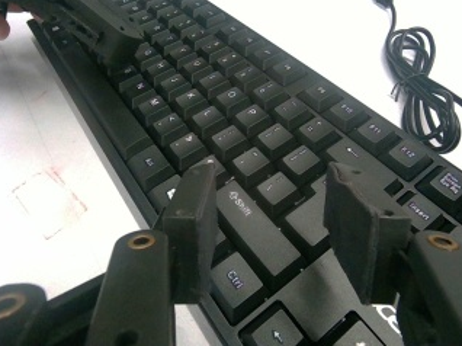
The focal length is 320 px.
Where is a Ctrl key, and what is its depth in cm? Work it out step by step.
Position in the image: (238, 291)
Opposite edges: (217, 265), (251, 310)
Span in pixels = sqrt((251 - 217)**2 + (310 - 265)**2) = 56 px
True span ~ 2.1 cm
Distance from the camera = focal length * true span / span in pixels = 320 * 2.1 / 56 = 12.0 cm
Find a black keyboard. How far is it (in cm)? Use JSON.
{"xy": [215, 101], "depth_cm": 17.8}
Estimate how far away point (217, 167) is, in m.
0.151
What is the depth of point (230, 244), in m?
0.129
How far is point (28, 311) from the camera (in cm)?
5.3
